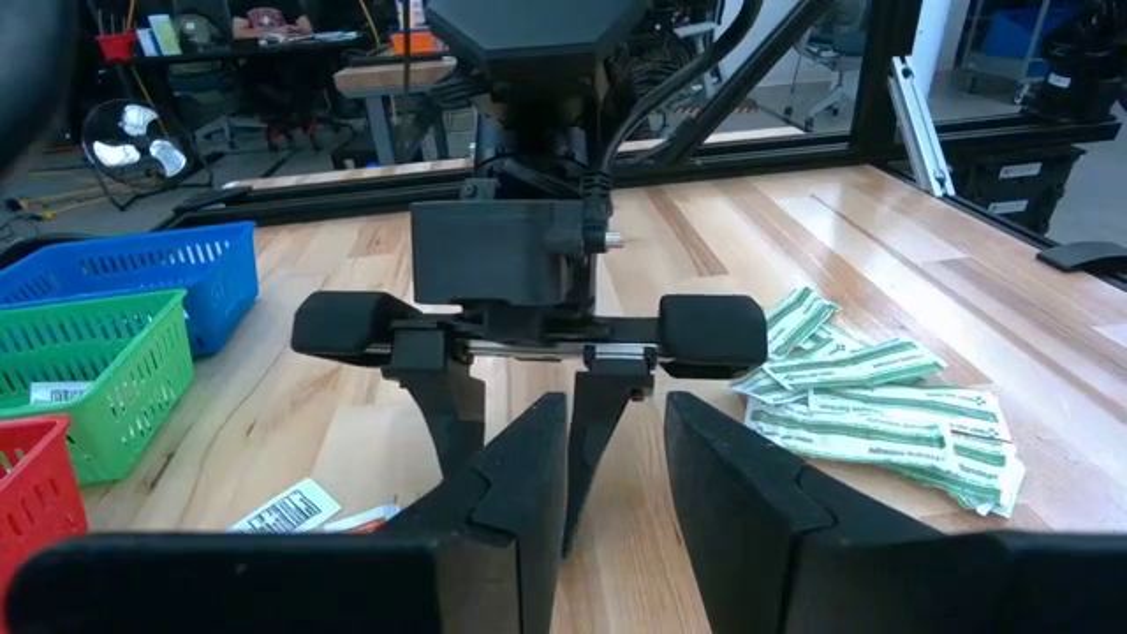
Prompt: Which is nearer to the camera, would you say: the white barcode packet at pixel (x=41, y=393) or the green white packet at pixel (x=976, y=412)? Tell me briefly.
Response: Going with the green white packet.

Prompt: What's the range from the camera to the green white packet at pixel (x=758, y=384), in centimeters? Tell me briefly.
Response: I'd estimate 29.8 cm.

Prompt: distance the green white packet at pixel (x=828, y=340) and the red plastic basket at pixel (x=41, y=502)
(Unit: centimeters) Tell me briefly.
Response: That's roughly 37.8 cm.

